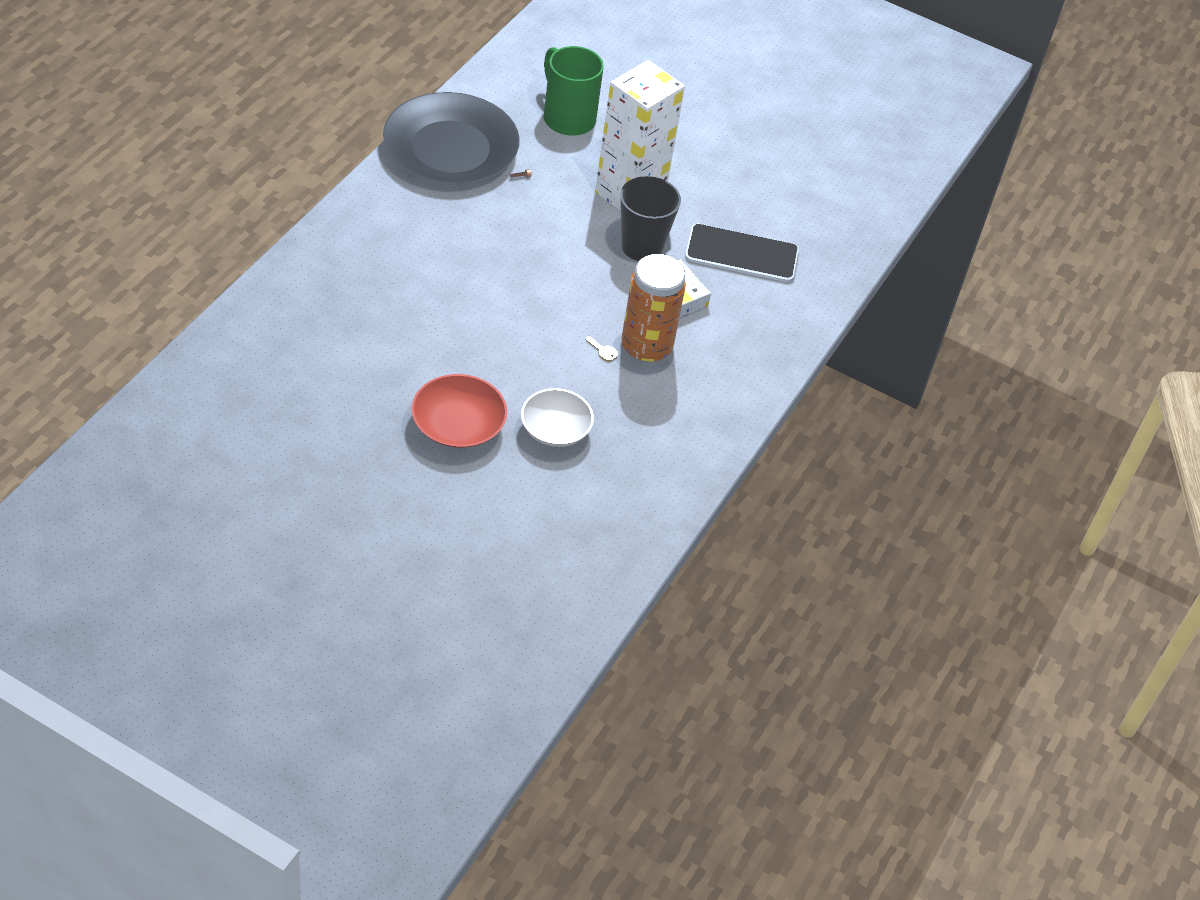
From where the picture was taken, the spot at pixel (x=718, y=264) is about two hundred sixty-two centimetres away.
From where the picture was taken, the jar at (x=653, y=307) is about two hundred forty-one centimetres away.
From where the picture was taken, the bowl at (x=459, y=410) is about two hundred forty centimetres away.
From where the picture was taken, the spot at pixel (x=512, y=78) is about two hundred eighty-three centimetres away.
